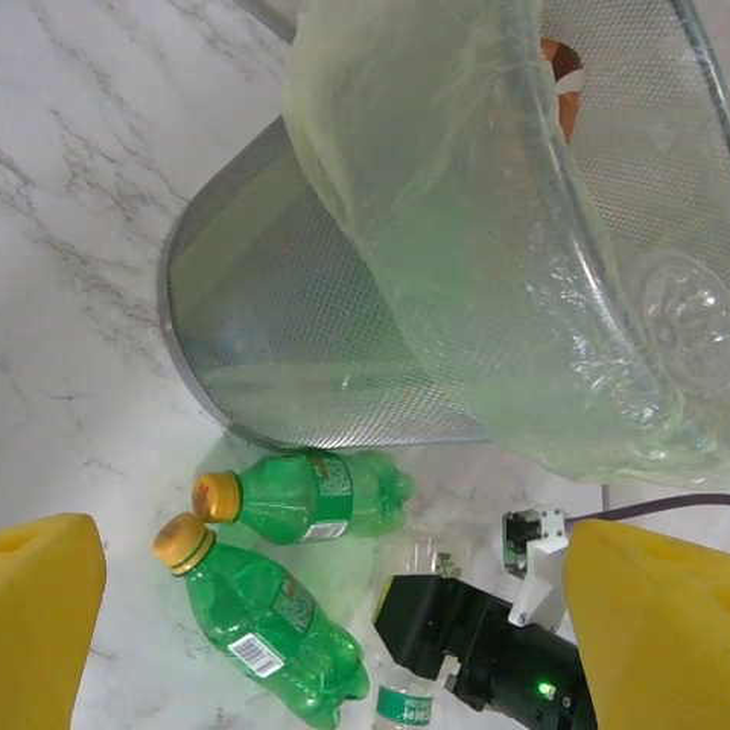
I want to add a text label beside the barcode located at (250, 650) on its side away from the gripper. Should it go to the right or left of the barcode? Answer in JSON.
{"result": "left"}

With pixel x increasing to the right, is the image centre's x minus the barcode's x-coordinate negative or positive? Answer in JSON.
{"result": "positive"}

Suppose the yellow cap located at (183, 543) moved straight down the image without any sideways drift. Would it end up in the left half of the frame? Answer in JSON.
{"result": "yes"}

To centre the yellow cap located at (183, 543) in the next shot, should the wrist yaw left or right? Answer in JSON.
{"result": "left"}

